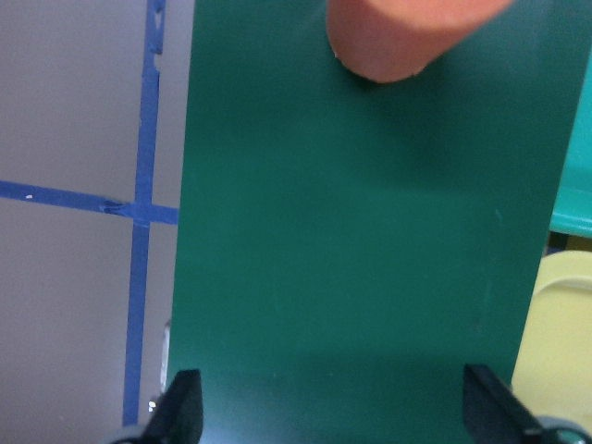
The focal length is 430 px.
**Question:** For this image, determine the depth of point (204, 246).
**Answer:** About 17.9 cm

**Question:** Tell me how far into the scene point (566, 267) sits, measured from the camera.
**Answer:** About 21.5 cm

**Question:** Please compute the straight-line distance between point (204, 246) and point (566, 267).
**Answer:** About 17.8 cm

